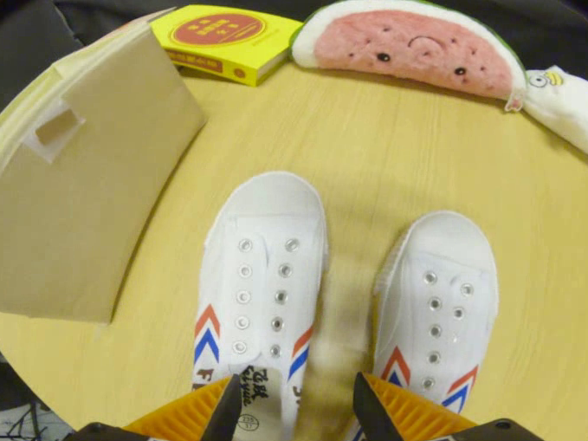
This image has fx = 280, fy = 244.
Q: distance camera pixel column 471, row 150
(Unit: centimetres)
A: 23.2 centimetres from the camera.
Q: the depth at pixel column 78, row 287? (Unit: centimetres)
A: It's about 16.5 centimetres away.
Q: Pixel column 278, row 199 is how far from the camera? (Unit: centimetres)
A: Around 17.9 centimetres.
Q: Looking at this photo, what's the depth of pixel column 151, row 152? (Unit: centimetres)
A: Looks like 21.8 centimetres.
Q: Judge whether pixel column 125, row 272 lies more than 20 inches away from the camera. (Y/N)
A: N
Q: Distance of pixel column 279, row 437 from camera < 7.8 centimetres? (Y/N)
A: N
